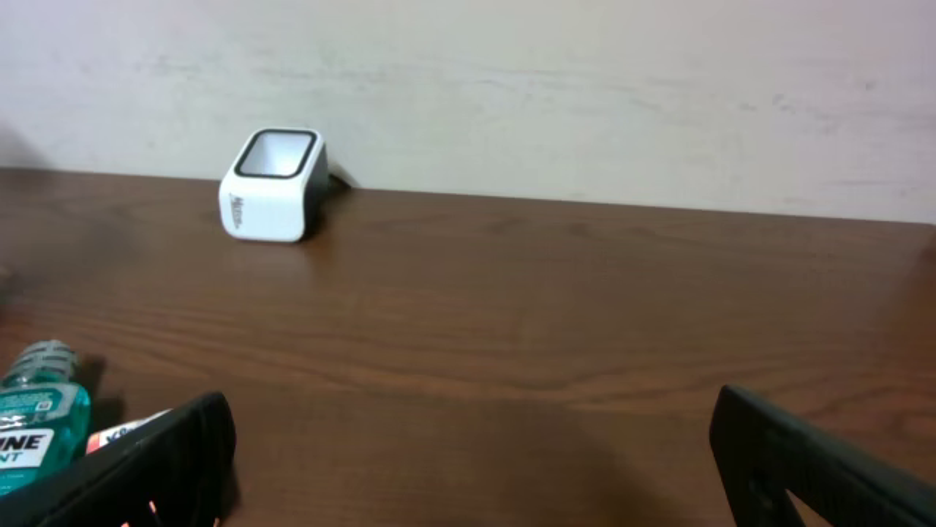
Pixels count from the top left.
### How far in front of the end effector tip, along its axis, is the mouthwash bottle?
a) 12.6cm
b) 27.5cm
a) 12.6cm

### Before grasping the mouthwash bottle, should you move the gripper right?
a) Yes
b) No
b) No

